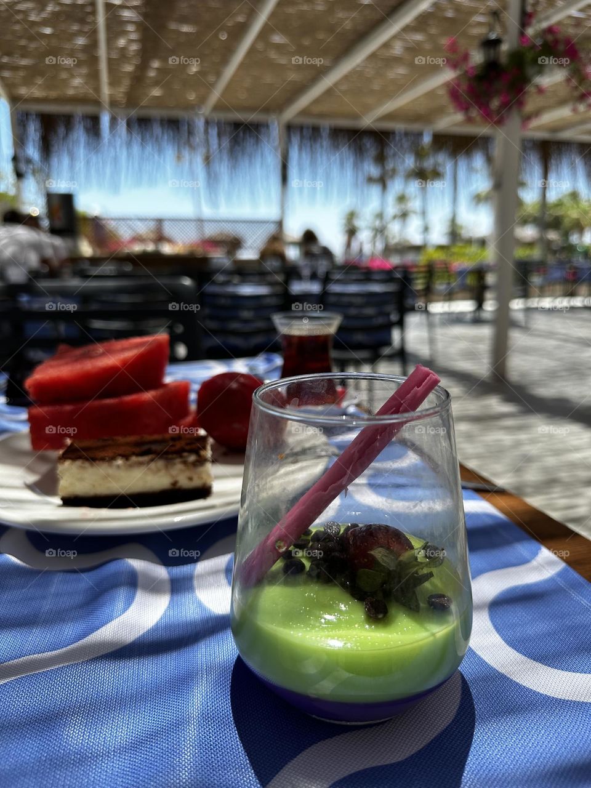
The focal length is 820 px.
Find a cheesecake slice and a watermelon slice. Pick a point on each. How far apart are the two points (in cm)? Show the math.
Cheesecake slice: at (136, 470), depth: about 39.0 cm
Watermelon slice: at (110, 417), depth: about 43.2 cm
Offset in the image plane: about 3.3 cm
Depth offset = 43.2 - 39.0 = 4.2 cm
Total distance = sqrt(offset in the image plane^2 + depth offset^2) = sqrt(3.3^2 + 4.2^2) = 5.3 cm
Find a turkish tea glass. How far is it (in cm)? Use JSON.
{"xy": [306, 340], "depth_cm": 57.3}
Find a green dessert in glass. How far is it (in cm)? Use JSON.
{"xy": [355, 619], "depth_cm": 26.1}
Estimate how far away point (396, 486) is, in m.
0.271
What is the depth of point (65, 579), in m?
0.353
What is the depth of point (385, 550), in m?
0.262
